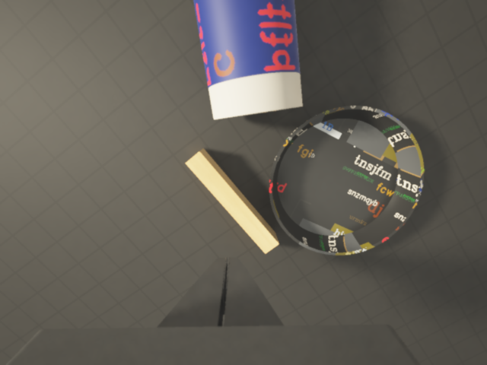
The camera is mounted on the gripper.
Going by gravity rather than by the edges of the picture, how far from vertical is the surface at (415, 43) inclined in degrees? 90 deg
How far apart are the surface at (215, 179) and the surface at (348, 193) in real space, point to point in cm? 8.7 centimeters
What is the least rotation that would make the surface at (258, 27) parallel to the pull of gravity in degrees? 82 deg
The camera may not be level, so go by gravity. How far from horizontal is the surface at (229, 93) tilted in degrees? 33 deg
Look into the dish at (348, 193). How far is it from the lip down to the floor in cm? 1.4 centimeters
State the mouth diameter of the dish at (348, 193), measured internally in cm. 8.7 centimeters
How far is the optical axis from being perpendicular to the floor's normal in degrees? 75 deg
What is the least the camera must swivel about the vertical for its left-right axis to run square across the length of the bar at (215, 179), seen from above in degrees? 36 deg
